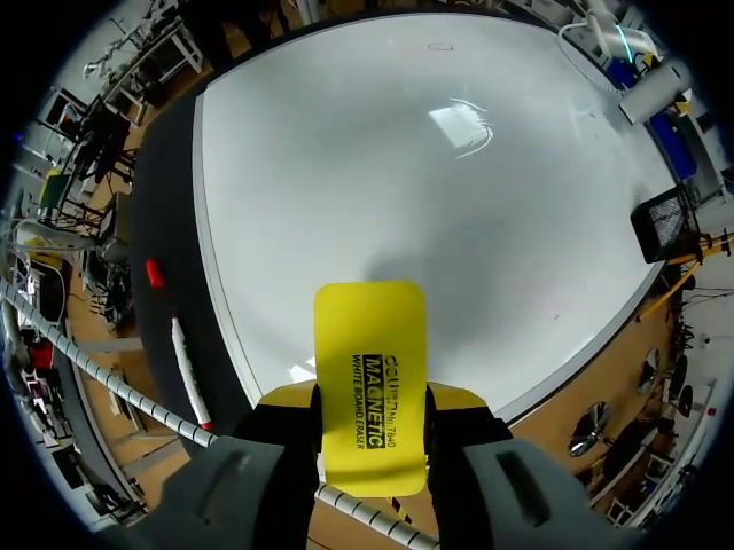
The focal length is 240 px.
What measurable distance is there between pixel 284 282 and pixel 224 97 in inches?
12.28

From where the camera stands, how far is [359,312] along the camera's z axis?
0.316ft

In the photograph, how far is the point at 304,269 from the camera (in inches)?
7.36

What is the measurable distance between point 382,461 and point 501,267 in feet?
0.535

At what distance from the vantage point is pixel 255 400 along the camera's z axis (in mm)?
179

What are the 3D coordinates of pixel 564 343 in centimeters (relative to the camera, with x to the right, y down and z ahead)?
(17.5, 5.7, 16.5)

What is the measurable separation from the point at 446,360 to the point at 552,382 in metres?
0.113

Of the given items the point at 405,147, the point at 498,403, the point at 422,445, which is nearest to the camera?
the point at 422,445

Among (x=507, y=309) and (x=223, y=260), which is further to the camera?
(x=223, y=260)

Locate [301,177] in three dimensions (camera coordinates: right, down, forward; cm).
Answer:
(-6.5, -9.3, 19.7)

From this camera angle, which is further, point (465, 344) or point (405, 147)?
point (405, 147)

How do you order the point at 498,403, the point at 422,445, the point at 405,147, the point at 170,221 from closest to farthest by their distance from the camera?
the point at 422,445, the point at 498,403, the point at 405,147, the point at 170,221

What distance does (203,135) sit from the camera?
0.720 ft

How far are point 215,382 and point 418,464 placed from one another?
0.207 m

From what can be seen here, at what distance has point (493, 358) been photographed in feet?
0.556

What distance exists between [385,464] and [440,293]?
0.415ft

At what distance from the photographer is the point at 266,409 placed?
7.3 cm

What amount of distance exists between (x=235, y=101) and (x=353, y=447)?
39.0 centimetres

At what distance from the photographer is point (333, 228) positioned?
18.9cm

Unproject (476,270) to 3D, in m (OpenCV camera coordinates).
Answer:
(0.081, -0.008, 0.177)

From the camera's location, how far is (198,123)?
22.5 centimetres

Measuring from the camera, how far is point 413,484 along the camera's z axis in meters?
0.079

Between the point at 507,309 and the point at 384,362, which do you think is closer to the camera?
the point at 384,362
